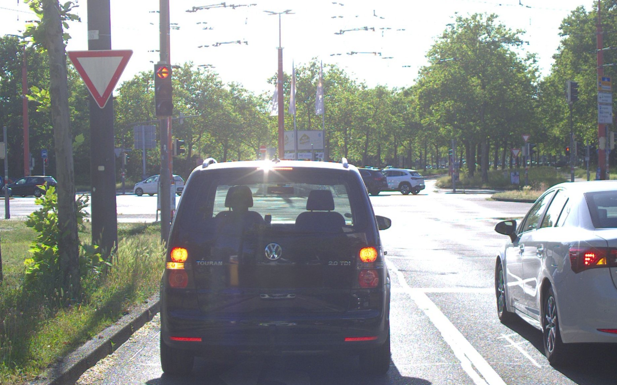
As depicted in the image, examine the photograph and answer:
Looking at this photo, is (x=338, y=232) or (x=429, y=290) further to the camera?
(x=429, y=290)

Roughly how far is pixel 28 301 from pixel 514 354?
5.28 metres

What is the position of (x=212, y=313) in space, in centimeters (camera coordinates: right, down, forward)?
(-67, 85, 801)

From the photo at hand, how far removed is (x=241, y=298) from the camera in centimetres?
802

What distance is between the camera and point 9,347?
8782 millimetres

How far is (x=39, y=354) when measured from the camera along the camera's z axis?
27.7 ft

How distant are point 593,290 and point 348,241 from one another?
1841 millimetres

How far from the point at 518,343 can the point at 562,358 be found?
156 cm

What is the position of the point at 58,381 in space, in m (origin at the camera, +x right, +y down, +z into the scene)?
(-1.71, 1.29, 7.81)

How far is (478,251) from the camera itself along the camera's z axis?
76.4ft

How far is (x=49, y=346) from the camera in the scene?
8.71 meters

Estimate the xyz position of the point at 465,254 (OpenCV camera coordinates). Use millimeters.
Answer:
(3025, 1188, 22051)

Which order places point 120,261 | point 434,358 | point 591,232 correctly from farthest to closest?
point 120,261
point 434,358
point 591,232

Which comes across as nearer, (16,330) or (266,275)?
(266,275)

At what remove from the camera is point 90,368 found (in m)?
8.51

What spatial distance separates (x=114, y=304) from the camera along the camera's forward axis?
1202 centimetres

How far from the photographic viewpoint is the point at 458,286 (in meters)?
15.6

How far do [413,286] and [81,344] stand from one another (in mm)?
7018

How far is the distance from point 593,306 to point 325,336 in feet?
6.50

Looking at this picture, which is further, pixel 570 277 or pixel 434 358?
pixel 434 358

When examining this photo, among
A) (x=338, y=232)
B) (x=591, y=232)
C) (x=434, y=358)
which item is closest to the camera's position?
(x=338, y=232)

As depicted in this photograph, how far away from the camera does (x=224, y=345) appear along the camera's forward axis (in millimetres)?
7975

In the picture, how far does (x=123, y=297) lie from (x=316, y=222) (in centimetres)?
346
